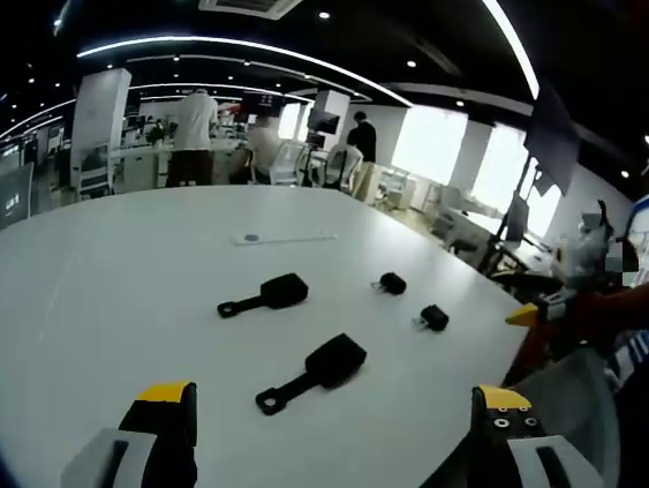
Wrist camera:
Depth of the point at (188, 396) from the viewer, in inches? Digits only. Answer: 3
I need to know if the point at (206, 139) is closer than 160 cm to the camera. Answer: No
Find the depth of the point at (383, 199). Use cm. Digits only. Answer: 449
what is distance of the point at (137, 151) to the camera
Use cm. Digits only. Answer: 224
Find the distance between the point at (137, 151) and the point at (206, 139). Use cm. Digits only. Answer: 99
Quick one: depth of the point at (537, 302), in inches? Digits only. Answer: 9
